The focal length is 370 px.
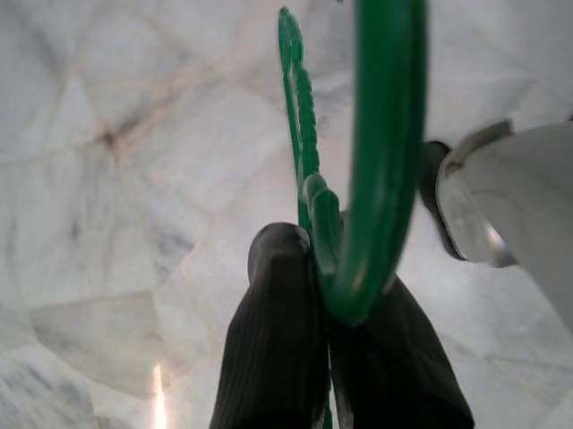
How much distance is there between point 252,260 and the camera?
83 mm

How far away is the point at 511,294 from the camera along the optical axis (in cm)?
58.4

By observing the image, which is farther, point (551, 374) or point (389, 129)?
point (551, 374)

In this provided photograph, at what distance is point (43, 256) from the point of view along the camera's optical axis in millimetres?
805

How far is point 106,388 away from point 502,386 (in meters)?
0.824

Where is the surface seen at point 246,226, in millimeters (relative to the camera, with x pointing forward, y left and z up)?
(667, 78, -23)

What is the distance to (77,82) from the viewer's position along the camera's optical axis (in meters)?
0.703

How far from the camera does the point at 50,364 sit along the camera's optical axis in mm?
868

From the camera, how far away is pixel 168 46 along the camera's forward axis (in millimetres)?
628

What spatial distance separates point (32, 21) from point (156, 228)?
1.660ft

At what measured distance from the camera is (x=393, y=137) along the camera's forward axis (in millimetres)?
65

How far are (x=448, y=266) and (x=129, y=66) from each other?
2.150 ft

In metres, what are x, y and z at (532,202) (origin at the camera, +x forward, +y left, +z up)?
(0.182, -0.122, 0.006)

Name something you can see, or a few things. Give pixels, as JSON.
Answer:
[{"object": "green plastic hanger", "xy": [386, 135]}]

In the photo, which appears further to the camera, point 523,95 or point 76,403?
point 76,403

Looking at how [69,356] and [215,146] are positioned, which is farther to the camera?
[69,356]

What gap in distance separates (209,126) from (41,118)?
385 mm

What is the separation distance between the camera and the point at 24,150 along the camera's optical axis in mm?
768
